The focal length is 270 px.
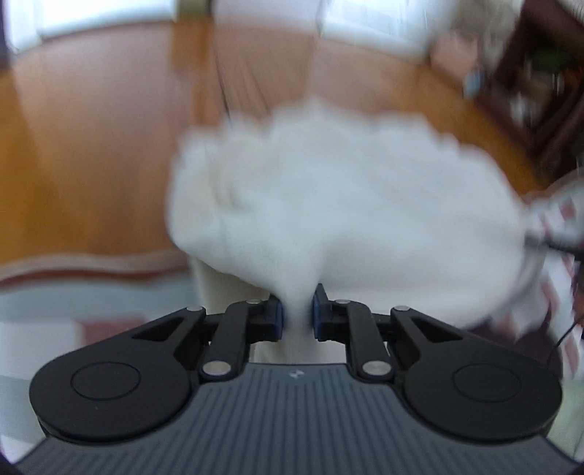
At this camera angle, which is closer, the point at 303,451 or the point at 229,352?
the point at 303,451

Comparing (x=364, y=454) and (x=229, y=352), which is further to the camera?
(x=229, y=352)

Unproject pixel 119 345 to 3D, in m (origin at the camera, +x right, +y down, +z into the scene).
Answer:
(-0.052, 0.032, 0.062)

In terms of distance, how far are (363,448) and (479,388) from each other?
3.4 centimetres

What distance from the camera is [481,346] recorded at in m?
0.062

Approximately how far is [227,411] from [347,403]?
2.6 centimetres

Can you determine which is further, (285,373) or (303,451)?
(285,373)

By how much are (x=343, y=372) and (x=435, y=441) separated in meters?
0.029

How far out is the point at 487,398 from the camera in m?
0.045

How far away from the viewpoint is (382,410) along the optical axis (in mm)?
48

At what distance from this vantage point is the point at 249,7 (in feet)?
2.553

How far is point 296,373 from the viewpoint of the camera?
6.0 cm

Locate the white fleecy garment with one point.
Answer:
(339, 205)

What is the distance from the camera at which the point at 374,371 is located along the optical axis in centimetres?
6.0

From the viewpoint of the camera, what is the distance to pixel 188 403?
0.051 metres

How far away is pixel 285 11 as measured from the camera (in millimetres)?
831

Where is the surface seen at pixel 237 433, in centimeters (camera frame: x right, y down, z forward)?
(-1.2, 3.9, 4.2)

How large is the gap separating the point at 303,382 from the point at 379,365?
0.020 metres
